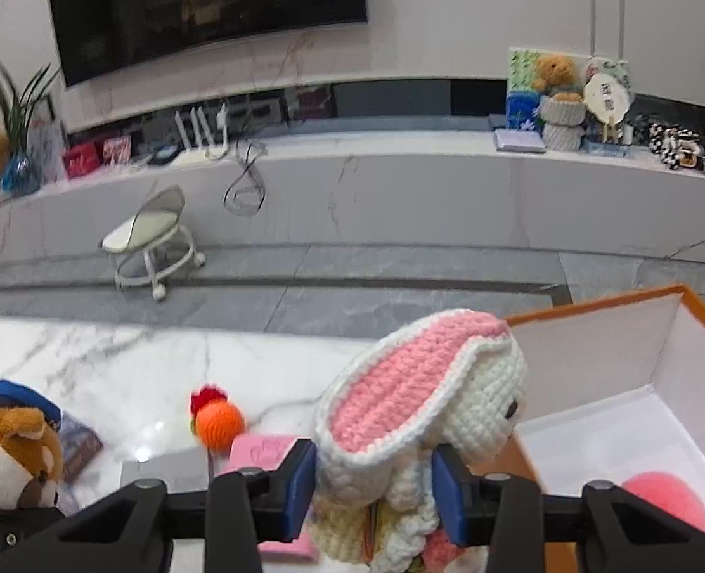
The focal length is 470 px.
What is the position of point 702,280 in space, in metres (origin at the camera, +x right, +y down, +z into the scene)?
(1.109, -0.054, 1.220)

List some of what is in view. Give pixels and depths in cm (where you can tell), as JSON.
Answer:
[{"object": "orange knitted ball", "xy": [219, 421], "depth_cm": 36.9}, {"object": "white crocheted rabbit", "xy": [423, 402], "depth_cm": 13.0}, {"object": "pink pompom", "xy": [670, 497]}, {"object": "grey box", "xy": [163, 475]}, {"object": "pink wallet", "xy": [263, 454], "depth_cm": 35.1}]

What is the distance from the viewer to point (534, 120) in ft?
4.706

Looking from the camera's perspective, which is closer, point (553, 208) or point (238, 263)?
point (553, 208)

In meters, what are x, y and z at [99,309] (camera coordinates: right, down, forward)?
(-0.844, 0.056, 1.428)

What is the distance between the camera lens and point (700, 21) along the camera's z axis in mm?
1093

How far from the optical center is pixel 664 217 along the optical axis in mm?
1265

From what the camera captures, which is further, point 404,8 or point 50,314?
point 50,314

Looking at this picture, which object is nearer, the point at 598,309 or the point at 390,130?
the point at 598,309

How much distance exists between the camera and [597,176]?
4.143 feet

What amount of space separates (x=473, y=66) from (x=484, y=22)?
0.158 m

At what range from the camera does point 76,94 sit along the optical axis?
1687mm

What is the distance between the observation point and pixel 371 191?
4.751 feet

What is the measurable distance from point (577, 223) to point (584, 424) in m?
1.158

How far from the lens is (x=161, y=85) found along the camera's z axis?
1630mm

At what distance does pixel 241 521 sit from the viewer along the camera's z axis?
75 mm

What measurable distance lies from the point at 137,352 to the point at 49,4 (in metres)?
1.921

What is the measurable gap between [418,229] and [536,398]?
116.3 centimetres
